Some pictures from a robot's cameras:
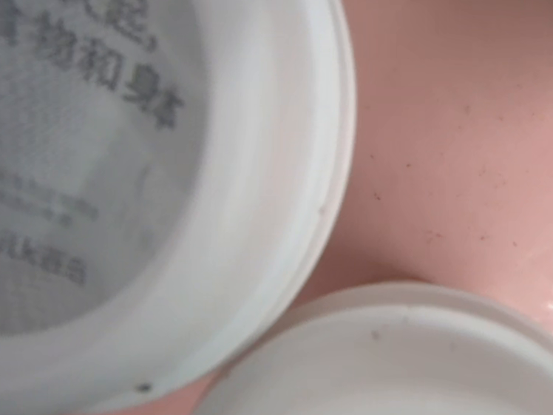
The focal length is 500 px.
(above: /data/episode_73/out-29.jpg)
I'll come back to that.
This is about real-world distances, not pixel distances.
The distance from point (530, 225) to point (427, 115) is 3.8 centimeters.
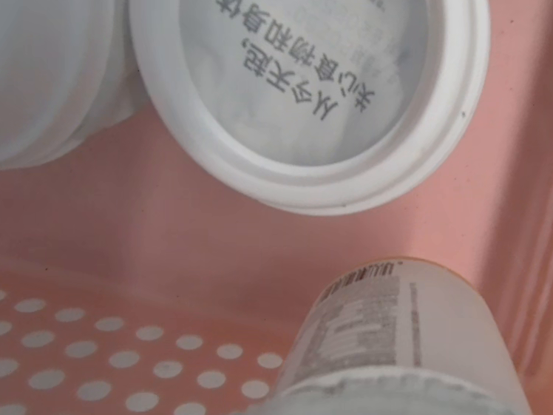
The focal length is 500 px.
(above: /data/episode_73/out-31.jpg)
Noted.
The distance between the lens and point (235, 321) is 19.8 centimeters.
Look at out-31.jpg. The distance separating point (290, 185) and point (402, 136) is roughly 2.7 centimeters.
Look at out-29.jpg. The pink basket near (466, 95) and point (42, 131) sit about 9.5 centimeters from each other.
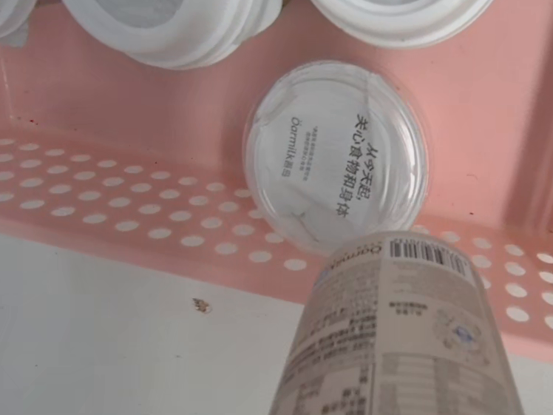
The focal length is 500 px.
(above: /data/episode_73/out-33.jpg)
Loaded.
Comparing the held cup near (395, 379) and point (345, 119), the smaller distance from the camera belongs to the held cup near (395, 379).
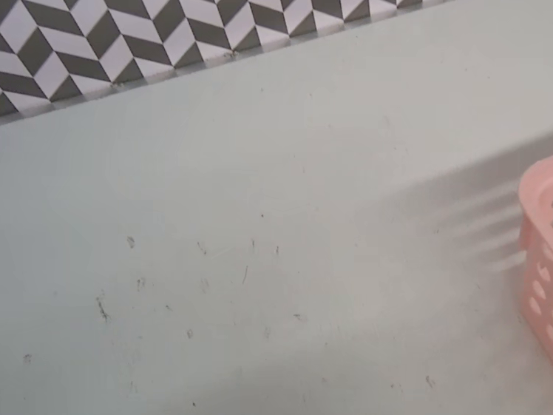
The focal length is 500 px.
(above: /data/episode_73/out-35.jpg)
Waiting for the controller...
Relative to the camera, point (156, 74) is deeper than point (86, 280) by 12.3 centimeters.
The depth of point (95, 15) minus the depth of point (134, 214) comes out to 6.3 centimeters.
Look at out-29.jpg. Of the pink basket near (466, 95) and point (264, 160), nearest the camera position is point (264, 160).
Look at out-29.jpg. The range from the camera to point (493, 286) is 12.5 centimeters.
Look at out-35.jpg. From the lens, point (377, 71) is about 36.1 centimeters away.
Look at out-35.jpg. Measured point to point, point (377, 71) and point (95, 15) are 21.3 centimeters apart.
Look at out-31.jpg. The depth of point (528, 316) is 17.6 centimeters.
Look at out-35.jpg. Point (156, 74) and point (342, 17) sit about 16.3 centimeters from each other.
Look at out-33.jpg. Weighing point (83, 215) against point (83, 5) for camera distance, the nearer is point (83, 5).
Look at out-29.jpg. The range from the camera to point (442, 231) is 12.5 centimeters.
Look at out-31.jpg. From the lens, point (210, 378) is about 16.8 centimeters away.
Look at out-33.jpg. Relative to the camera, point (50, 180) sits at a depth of 25.4 centimeters.
